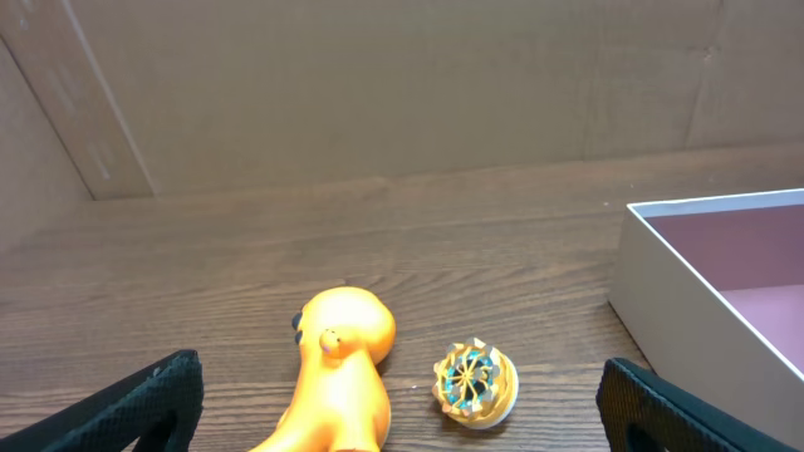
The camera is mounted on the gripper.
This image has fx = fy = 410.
To guide a person at the camera from the small round gold toy at (475, 388) to the orange dinosaur toy at (336, 418), do I say go left or right? Answer: Left
Sweeping across the picture rightward, which of the small round gold toy at (475, 388) or the orange dinosaur toy at (336, 418) gets touched last? Answer: The small round gold toy
